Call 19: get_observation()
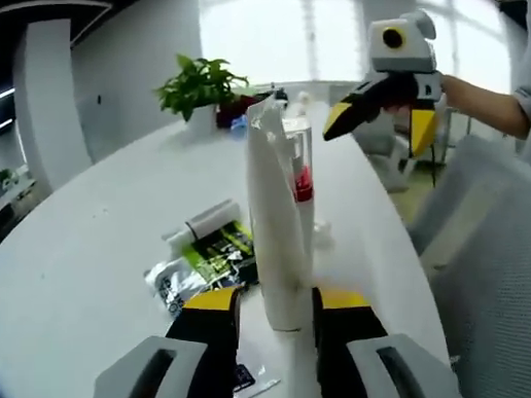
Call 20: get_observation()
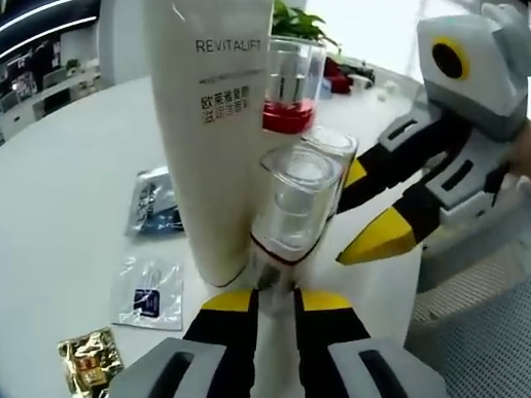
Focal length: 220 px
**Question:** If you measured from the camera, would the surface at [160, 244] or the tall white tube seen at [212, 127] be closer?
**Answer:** The tall white tube seen at [212, 127] is nearer.

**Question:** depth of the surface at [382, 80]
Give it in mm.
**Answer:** I'd say 1430 millimeters.

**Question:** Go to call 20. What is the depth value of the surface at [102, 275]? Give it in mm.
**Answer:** The surface at [102, 275] sits about 146 millimeters away.

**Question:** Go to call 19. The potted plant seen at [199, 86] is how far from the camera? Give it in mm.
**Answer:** Roughly 727 millimeters from the viewpoint.

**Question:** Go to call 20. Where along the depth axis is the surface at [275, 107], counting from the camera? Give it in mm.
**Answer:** About 102 millimeters.

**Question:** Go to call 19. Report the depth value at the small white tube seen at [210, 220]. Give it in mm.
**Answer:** The depth is 296 millimeters.

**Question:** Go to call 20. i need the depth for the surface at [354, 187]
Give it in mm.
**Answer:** That's 142 millimeters.

